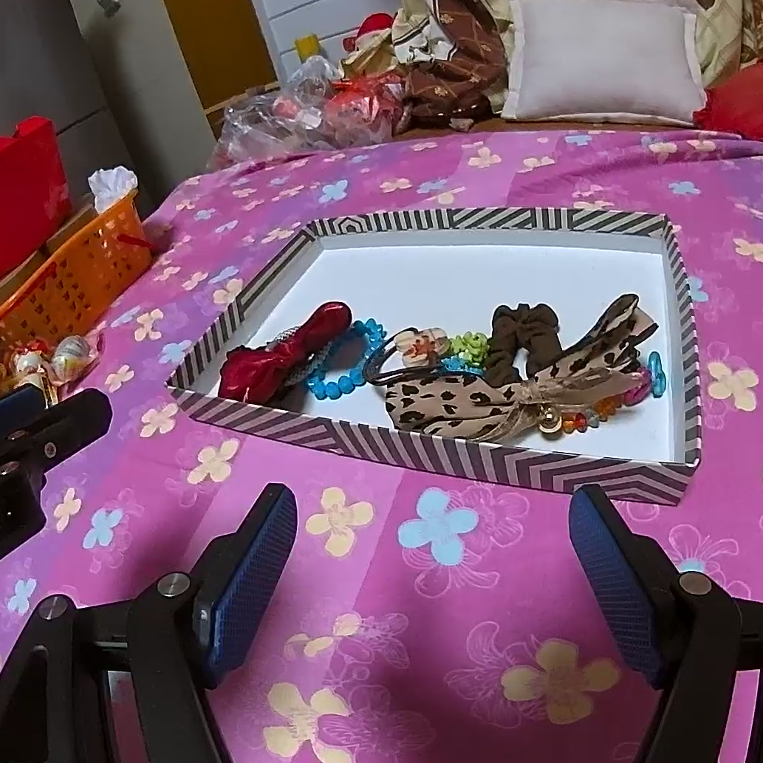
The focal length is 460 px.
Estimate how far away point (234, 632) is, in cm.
7.1
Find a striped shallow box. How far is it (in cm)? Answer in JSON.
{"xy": [645, 481], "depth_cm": 17.9}
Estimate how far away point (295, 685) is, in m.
0.166
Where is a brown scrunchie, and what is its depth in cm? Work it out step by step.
Location: (526, 327)
Opposite edges: (488, 348), (559, 340)
Size in the image = sqrt((559 - 488)^2 + (348 - 340)^2) = 71 px
Physical size: about 4.2 cm
Distance = focal length * physical size / size in the image = 460 * 4.2 / 71 = 27.2 cm
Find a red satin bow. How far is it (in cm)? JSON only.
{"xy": [251, 374], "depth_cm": 27.9}
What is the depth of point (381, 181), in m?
0.560
